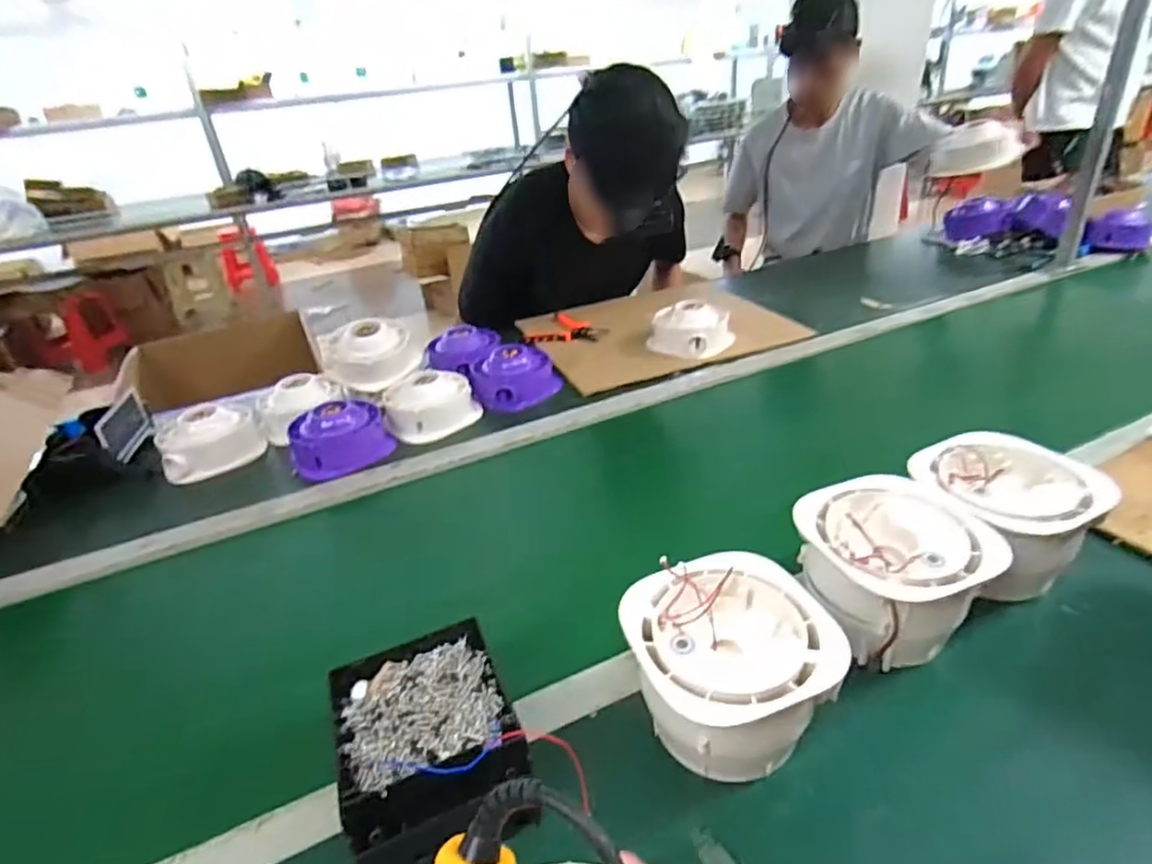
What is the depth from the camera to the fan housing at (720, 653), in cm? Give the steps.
Edge pixels: (627, 646), (849, 646)
Real size parallel to the image plane ≈ 16.7 cm
Size in pixels = 849 − 627 = 222 px
Focal length ≈ 620 px
Depth = focal length × real size ÷ size in pixels = 620 × 16.7 ÷ 222 = 46.6 cm
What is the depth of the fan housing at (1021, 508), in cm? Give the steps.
Edge pixels: (950, 437), (1043, 594)
Real size parallel to the image plane ≈ 17.3 cm
Size in pixels = √((1043 − 950)² + (594 − 437)²) = 182 px
Depth = focal length × real size ÷ size in pixels = 620 × 17.3 ÷ 182 = 58.9 cm
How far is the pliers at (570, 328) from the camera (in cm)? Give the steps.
Edge pixels: (523, 335), (606, 331)
Real size parallel to the image plane ≈ 16.3 cm
Size in pixels = √((606 − 523)² + (335 − 331)²) = 83 px
Depth = focal length × real size ÷ size in pixels = 620 × 16.3 ÷ 83 = 121.8 cm
